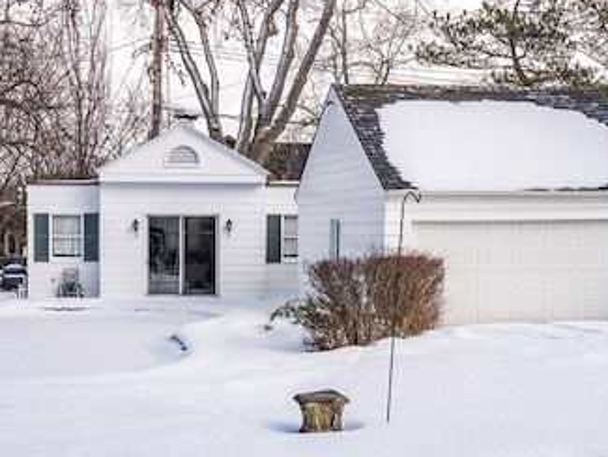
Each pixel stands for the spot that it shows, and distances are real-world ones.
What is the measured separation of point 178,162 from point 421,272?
28.3 feet

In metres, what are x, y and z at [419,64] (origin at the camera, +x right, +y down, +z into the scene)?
(3.33, -4.75, 23.65)

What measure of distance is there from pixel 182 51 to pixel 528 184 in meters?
15.9

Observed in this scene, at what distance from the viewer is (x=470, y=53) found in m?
23.1

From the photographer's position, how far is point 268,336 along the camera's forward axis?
10.7m

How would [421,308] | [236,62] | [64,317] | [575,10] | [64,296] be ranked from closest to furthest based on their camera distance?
[421,308], [64,317], [64,296], [575,10], [236,62]

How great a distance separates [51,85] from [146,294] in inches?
398

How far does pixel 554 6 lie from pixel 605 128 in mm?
8849

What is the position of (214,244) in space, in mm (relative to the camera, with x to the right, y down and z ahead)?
(-2050, 362, 18112)

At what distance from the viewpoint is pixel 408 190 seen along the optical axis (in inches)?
471

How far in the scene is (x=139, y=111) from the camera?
28986 mm

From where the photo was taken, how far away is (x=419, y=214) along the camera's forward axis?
483 inches

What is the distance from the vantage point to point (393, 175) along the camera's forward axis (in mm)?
12315

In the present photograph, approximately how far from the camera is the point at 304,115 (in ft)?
107

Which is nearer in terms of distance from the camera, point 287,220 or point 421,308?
point 421,308

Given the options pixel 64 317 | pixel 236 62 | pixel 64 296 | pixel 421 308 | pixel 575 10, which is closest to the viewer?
pixel 421 308

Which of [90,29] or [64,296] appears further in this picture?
[90,29]

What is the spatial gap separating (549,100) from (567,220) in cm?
312

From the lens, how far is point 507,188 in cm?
1257

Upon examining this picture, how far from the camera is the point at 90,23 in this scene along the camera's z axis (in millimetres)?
27833

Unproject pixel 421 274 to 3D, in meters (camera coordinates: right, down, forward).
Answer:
(1.48, 0.58, 10.31)

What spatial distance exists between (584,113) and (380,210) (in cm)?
492

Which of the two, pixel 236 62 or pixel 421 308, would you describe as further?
pixel 236 62
